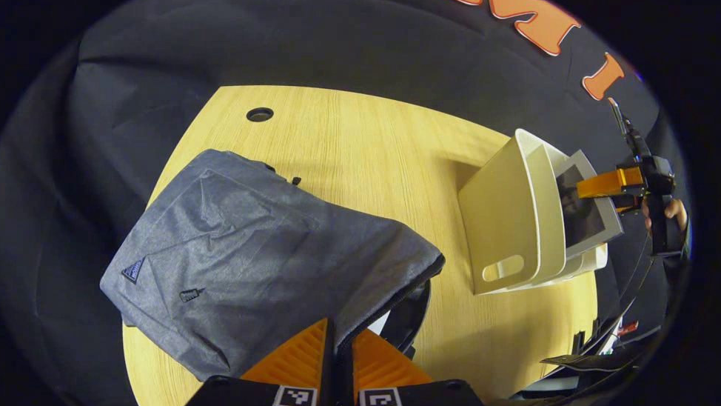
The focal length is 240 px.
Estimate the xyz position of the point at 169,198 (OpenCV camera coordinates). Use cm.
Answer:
(-26.5, -1.7, 25.3)

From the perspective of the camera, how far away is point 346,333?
11.0 cm

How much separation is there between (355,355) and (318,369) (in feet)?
0.069

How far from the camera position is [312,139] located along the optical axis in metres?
0.423

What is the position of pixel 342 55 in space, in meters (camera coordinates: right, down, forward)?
(-0.027, -0.375, 0.428)

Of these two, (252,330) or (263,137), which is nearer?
(252,330)

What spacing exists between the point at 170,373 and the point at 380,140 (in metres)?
0.585

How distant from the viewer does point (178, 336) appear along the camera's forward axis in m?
0.163

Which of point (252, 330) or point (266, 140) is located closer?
point (252, 330)

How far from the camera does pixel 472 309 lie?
0.326 metres

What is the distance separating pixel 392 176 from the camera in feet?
1.391

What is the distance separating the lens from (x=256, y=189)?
300 millimetres

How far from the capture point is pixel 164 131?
464 mm

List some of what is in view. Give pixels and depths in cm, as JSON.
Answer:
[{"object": "soft schoolbag", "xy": [263, 254], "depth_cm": 25.9}, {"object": "pale wooden desk", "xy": [366, 150], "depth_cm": 44.3}]

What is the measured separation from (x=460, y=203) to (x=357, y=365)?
0.418 meters

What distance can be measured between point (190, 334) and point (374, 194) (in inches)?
13.77

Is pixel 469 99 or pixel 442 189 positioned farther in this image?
pixel 469 99

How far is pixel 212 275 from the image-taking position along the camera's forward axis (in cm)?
22.5
